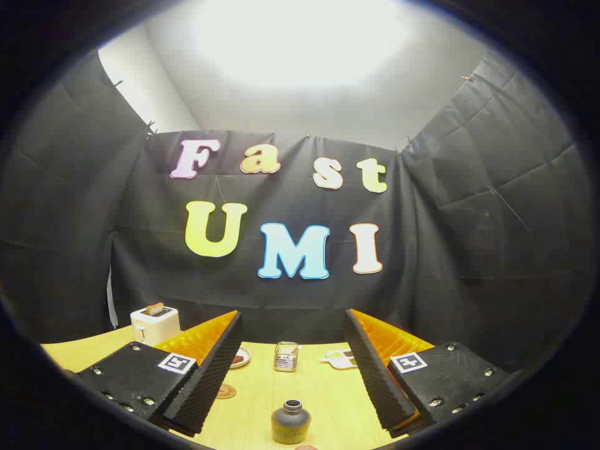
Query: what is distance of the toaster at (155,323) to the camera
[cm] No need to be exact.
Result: Approx. 47 cm.
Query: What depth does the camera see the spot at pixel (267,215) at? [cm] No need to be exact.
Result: Approx. 98 cm.
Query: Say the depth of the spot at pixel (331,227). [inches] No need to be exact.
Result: Approx. 38 in.
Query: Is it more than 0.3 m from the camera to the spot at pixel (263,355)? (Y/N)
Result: Y.
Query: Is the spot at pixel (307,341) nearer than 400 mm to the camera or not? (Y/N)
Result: N.
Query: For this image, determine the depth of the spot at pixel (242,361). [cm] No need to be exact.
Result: Approx. 50 cm.
